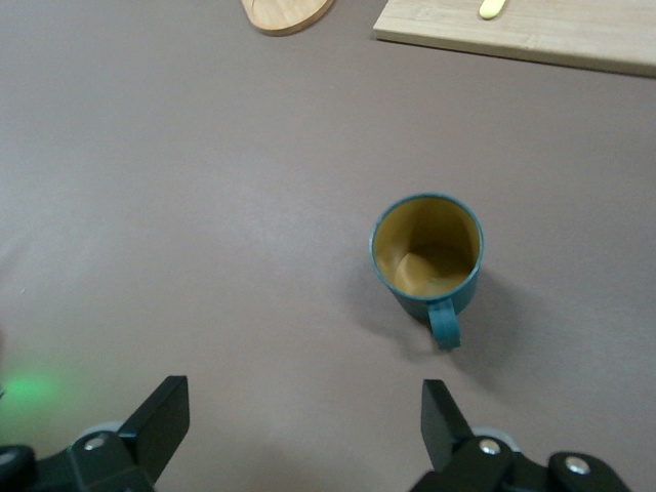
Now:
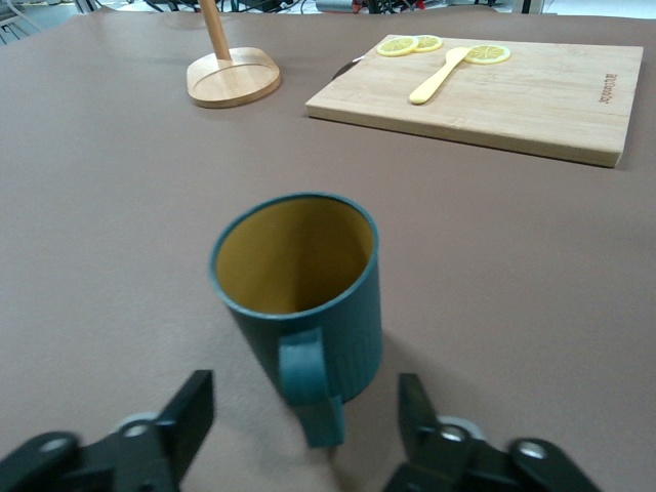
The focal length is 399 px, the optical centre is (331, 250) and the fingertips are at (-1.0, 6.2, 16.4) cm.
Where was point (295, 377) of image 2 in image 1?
[441, 327]
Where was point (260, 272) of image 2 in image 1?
[390, 241]
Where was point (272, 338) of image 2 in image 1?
[419, 304]
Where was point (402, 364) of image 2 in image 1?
[489, 286]
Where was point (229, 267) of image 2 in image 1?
[374, 247]
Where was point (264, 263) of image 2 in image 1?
[392, 235]
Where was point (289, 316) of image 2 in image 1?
[434, 297]
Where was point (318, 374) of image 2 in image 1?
[454, 325]
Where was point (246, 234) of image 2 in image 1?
[385, 224]
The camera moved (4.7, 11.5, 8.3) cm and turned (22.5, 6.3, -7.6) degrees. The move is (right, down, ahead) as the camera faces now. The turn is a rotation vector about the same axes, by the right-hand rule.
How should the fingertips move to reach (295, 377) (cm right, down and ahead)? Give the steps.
Same point in image 1: (441, 327)
Lens distortion: small
Without the rotation = (441, 327) rotated by (-22.5, -6.3, 7.6) degrees = (386, 523)
Disparity in y = 523 - 377 = 146 px
Pixels from centre = 523 - 250 = 273 px
Depth = (focal length * move down - pixels from centre * move ahead) / disparity = (399 * 11.5 - 273 * 8.3) / 146 = (4588.5 - 2265.9) / 146 = 2322.6 / 146 = 15.9 cm
Right of the camera = (x - centre x) * depth / focal length = (295 - 331) * 15.9 / 399 = -1.4 cm
Down from the camera = (y - centre y) * depth / focal length = (377 - 250) * 15.9 / 399 = 5.1 cm
Offset = (right, down, depth) - fingertips = (-1.4, 5.1, 15.9) - (-1.0, 6.2, 16.4) = (-0.4, -1.1, -0.5) cm
Between the fingers? maybe
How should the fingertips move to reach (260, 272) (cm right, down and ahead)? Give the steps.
Same point in image 1: (390, 241)
Lens distortion: small
Without the rotation = (390, 241) rotated by (-22.5, -6.3, 7.6) degrees = (338, 409)
Disparity in y = 409 - 272 = 137 px
Pixels from centre = 409 - 250 = 159 px
Depth = (focal length * move down - pixels from centre * move ahead) / disparity = (399 * 11.5 - 159 * 8.3) / 137 = (4588.5 - 1319.7) / 137 = 3268.8 / 137 = 23.9 cm
Right of the camera = (x - centre x) * depth / focal length = (260 - 331) * 23.9 / 399 = -4.3 cm
Down from the camera = (y - centre y) * depth / focal length = (272 - 250) * 23.9 / 399 = 1.3 cm
Offset = (right, down, depth) - fingertips = (-4.3, 1.3, 23.9) - (-1.0, 6.2, 16.4) = (-3.3, -4.9, 7.5) cm
Between the fingers? no
